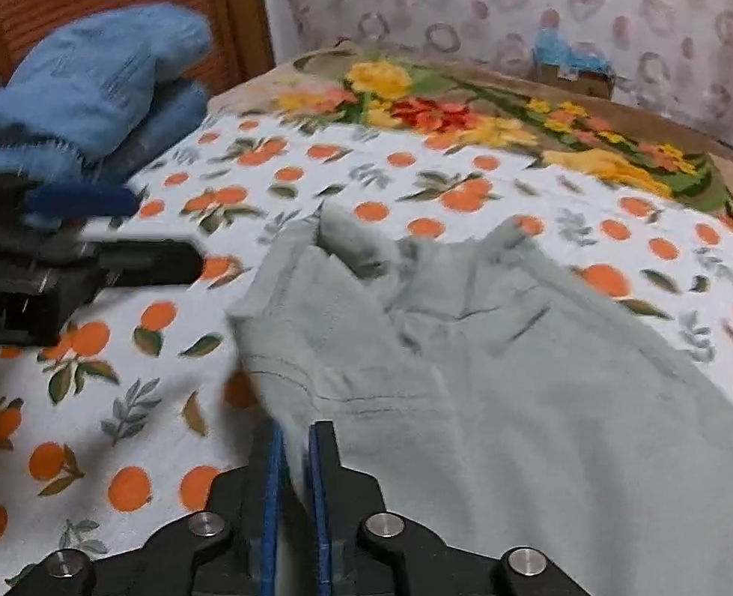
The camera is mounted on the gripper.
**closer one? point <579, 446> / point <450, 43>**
Point <579, 446>.

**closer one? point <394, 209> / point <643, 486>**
Point <643, 486>.

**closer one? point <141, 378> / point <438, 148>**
Point <141, 378>.

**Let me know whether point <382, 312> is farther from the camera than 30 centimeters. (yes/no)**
No.

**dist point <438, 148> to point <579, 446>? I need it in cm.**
23.9 centimeters.

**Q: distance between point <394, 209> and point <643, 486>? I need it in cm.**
20.0 centimeters.

